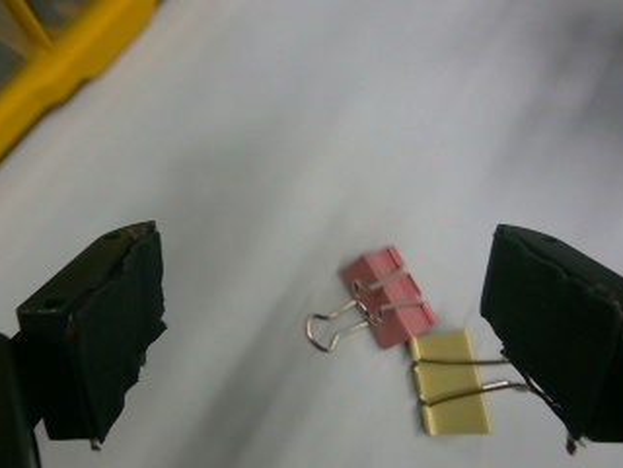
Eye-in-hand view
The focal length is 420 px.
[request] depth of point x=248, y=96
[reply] around 23.3 cm
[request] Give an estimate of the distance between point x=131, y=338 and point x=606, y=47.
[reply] around 31.8 cm
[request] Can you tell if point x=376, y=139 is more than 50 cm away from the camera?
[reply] no
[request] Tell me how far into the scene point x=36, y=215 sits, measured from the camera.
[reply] around 19.9 cm
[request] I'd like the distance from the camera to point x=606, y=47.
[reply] around 27.0 cm
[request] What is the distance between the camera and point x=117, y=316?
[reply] around 7.4 cm
